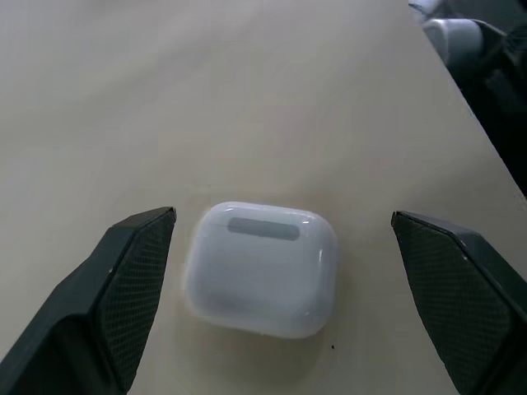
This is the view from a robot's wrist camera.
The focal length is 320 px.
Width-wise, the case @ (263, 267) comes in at 0.06 meters.
